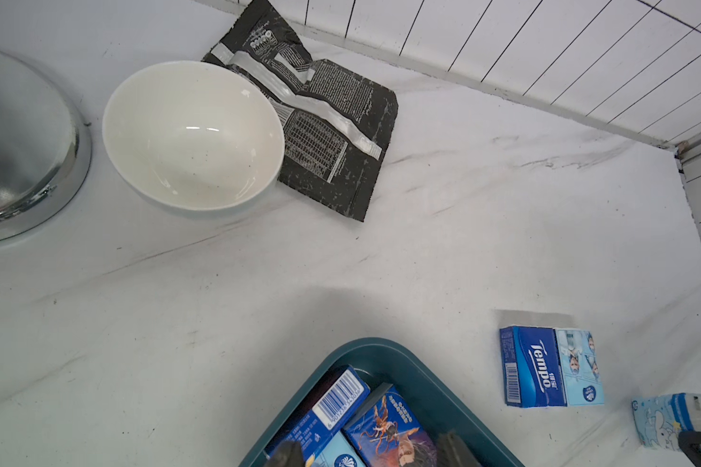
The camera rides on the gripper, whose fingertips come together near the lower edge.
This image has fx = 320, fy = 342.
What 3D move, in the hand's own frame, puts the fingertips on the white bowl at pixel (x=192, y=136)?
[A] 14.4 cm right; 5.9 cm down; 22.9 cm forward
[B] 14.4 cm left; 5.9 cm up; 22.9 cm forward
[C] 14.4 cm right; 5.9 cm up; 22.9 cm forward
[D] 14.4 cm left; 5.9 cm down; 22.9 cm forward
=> [B] 14.4 cm left; 5.9 cm up; 22.9 cm forward
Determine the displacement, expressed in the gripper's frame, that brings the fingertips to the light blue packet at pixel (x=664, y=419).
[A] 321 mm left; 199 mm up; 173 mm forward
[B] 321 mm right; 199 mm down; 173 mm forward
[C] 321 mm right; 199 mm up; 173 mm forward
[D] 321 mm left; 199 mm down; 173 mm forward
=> [B] 321 mm right; 199 mm down; 173 mm forward
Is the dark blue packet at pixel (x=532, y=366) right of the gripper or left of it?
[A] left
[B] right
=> [B] right
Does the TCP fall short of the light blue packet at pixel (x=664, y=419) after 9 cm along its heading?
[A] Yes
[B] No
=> [A] Yes
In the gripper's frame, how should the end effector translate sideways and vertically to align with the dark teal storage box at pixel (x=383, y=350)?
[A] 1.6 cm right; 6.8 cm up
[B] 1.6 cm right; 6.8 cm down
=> [B] 1.6 cm right; 6.8 cm down
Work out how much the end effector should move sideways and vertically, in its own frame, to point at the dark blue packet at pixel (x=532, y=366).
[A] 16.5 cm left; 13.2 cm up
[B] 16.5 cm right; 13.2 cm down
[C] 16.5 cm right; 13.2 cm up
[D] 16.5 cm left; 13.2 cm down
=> [B] 16.5 cm right; 13.2 cm down
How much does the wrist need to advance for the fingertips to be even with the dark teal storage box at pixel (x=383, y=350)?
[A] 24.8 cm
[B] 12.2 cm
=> [B] 12.2 cm
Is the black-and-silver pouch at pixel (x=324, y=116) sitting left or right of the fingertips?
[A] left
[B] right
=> [A] left
